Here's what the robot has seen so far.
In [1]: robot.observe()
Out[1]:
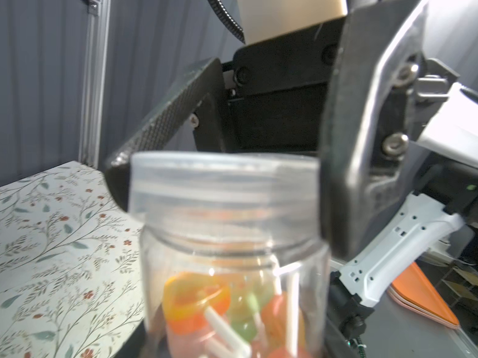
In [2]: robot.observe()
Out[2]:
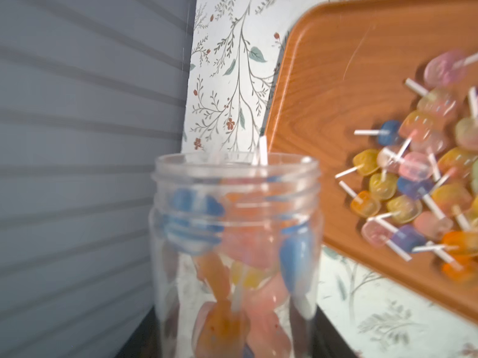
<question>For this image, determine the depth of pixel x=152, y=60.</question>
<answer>Its depth is about 306 mm.</answer>
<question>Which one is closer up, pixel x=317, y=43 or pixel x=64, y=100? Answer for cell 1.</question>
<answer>Pixel x=317, y=43 is nearer.</answer>
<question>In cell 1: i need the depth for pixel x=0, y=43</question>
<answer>Around 376 mm.</answer>
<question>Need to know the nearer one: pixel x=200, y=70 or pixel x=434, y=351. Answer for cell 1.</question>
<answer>I'd say pixel x=200, y=70.</answer>
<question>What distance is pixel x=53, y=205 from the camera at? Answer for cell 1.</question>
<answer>Depth: 465 mm.</answer>
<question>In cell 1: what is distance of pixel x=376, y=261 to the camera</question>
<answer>355 mm or so.</answer>
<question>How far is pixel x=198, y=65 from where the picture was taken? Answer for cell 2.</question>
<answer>Around 331 mm.</answer>
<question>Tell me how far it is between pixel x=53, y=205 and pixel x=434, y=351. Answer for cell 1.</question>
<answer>Looks like 998 mm.</answer>
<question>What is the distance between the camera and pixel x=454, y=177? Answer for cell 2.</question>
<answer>I'd say 170 mm.</answer>
